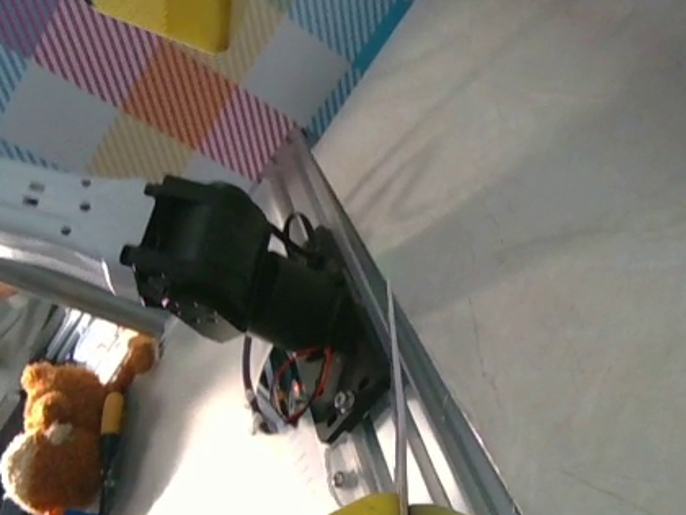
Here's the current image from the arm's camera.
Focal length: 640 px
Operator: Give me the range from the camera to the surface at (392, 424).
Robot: 38.2 cm
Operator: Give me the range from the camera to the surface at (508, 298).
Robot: 34.7 cm
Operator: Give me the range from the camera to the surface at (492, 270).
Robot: 36.8 cm
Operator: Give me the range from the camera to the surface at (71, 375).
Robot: 77.2 cm
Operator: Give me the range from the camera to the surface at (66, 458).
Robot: 70.3 cm
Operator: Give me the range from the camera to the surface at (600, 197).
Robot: 32.4 cm
